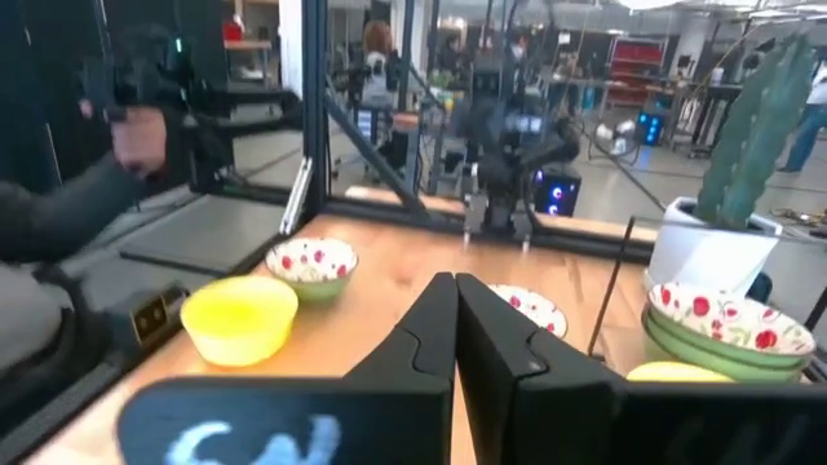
width (the bright yellow bowl at pixel (x=239, y=310)) - 11.6 cm
the red-floral bowl at pixel (x=725, y=323) range from camera - 39.9 cm
the patterned bowl at pixel (x=314, y=264) grasp width - 11.2 cm
more remote of the patterned bowl at pixel (x=314, y=264) and the round glossy green-patterned bowl at pixel (x=669, y=348) - the patterned bowl
real distance the red-floral bowl at pixel (x=725, y=323) to the round glossy green-patterned bowl at pixel (x=669, y=348) - 9.7 cm
